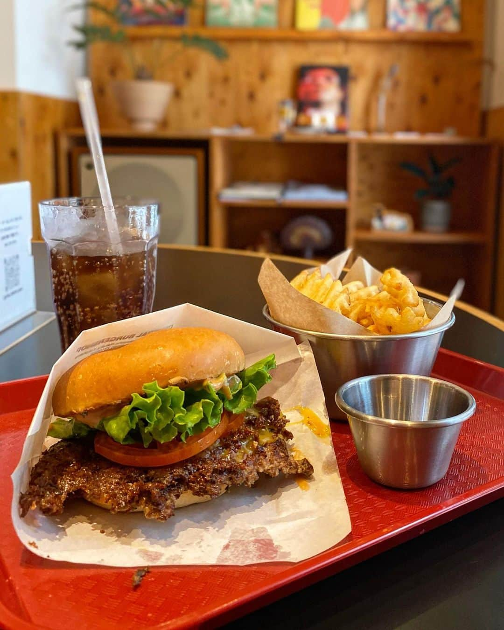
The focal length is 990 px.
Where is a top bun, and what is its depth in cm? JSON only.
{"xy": [147, 368], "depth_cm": 52.7}
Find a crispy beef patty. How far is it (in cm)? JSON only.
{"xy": [163, 481], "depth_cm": 51.8}
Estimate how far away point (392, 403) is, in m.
0.594
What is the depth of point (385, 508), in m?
0.531
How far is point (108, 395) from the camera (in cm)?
52.7
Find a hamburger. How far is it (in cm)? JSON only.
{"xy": [160, 426], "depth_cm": 51.6}
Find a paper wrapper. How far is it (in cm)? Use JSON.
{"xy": [223, 516], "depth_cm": 52.4}
